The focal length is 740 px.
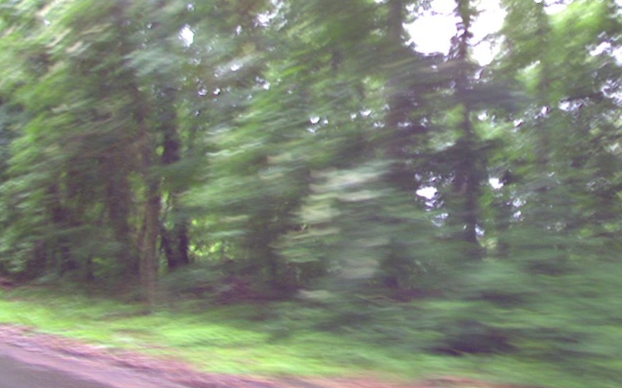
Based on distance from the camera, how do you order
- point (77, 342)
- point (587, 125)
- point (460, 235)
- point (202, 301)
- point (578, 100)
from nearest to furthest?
point (460, 235) < point (77, 342) < point (202, 301) < point (578, 100) < point (587, 125)

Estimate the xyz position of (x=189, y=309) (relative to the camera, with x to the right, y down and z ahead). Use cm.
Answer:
(-213, 203, 1380)

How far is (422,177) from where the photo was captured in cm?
1027

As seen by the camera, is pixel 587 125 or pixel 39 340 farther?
pixel 587 125

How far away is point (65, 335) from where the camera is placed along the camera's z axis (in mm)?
12611

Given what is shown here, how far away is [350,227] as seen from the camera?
31.7ft

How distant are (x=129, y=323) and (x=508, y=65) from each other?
8230mm

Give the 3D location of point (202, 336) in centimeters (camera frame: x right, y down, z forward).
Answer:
(-160, 210, 1154)

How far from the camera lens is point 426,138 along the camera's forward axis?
32.3 feet

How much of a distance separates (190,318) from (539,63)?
795 centimetres

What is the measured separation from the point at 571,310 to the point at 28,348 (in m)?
7.70

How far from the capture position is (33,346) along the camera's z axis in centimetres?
1145

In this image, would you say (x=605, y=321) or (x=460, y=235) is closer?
(x=605, y=321)

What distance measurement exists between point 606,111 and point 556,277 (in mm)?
9299

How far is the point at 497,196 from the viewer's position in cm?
1052

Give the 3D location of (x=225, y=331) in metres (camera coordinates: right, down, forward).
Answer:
(-1.28, 2.09, 11.82)

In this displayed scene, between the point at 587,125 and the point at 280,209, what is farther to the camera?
the point at 587,125

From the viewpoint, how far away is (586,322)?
7.57 m

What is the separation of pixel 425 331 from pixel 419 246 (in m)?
2.32

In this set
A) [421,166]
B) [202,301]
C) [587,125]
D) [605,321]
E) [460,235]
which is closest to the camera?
[605,321]

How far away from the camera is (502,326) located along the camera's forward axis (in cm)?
794

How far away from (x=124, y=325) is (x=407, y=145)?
6.06 meters

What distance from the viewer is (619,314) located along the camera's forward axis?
24.3 feet
